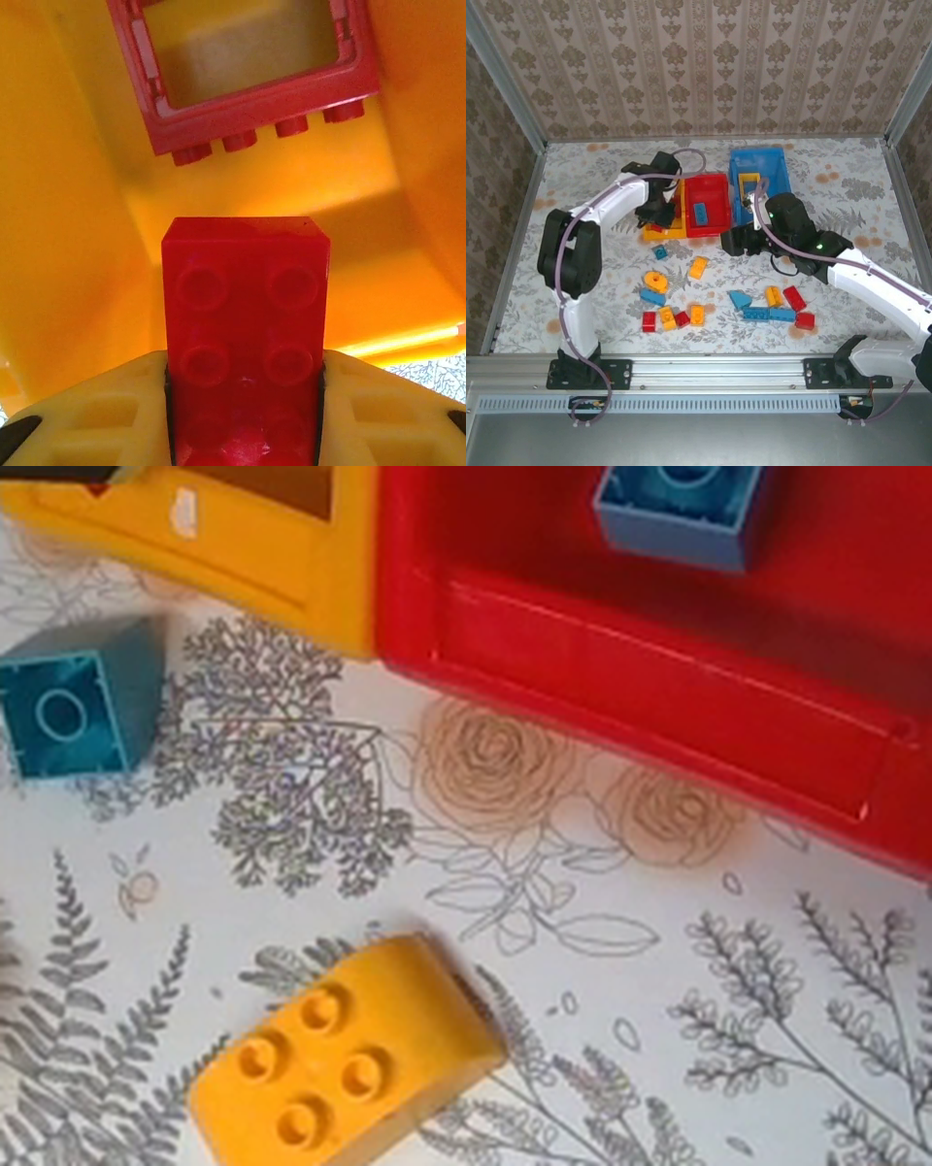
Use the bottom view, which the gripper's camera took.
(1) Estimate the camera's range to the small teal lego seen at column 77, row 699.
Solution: ~338 millimetres.
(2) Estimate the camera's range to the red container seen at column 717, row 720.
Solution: ~258 millimetres.
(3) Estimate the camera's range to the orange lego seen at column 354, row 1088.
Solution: ~274 millimetres.
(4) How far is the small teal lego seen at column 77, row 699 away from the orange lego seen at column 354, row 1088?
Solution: ~118 millimetres.
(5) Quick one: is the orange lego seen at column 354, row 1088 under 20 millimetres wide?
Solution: Nope.
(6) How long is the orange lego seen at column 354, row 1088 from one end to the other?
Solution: ~62 millimetres.
